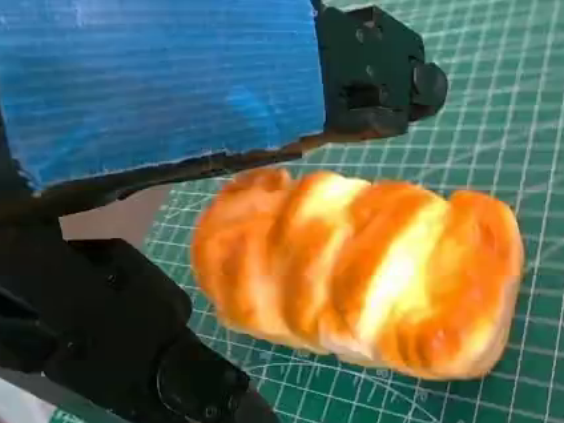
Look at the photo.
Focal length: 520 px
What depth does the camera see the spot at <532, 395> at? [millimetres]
146 mm.
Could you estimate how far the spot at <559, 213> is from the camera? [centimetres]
17.3 cm.
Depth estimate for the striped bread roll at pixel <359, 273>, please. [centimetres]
14.8 cm.
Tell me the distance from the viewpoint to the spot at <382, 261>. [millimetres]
147 mm.
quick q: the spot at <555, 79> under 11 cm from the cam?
Nope.
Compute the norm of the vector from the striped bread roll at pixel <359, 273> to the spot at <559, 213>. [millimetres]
79 mm.
